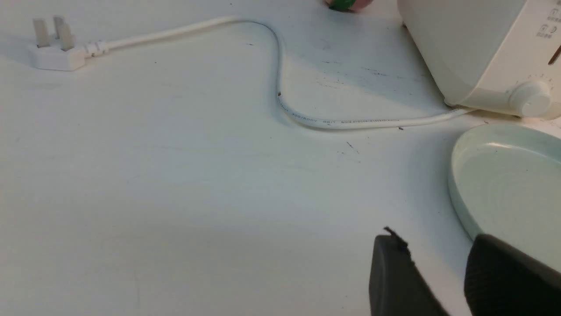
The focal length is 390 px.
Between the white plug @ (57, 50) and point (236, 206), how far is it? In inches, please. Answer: 7.5 in or so.
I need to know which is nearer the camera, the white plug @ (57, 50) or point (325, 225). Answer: Going with point (325, 225).
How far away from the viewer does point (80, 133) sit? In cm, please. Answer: Maybe 26.8 cm.
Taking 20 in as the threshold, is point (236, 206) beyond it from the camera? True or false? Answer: False.
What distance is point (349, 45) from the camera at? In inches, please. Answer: 17.5 in.
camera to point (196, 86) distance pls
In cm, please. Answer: I'd say 33.2 cm.
